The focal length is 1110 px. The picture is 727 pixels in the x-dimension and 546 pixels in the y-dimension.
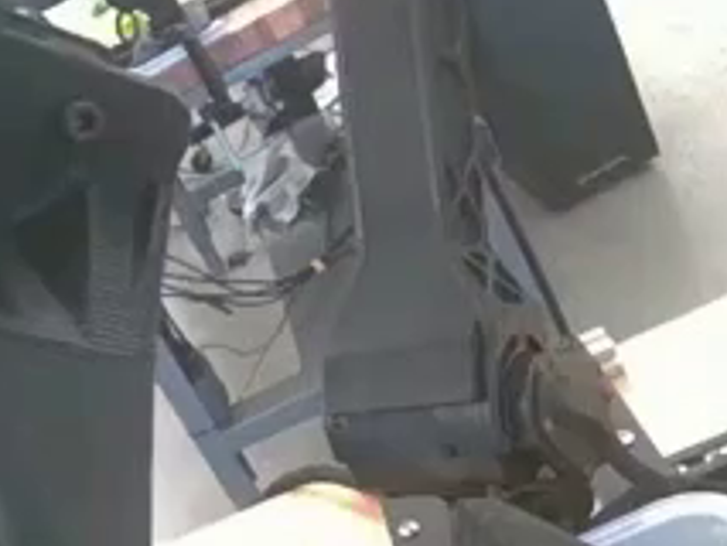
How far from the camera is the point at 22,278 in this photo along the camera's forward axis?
11.1cm

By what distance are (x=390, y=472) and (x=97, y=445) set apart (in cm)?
33.4

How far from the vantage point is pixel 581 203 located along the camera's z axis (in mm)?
2514

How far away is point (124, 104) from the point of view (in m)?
0.126

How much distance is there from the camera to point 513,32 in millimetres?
2335

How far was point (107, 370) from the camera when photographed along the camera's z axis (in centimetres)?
10.7

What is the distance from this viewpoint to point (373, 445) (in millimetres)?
428

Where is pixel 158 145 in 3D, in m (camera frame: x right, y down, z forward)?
(-0.024, -0.015, 0.128)

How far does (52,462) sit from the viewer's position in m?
0.100

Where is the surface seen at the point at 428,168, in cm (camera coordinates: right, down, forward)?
(2.2, -3.8, 42.9)

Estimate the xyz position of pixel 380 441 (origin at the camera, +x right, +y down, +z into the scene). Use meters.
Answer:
(0.005, 0.064, 0.427)

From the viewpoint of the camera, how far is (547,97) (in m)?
2.392

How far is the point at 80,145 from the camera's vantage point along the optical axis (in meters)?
0.123
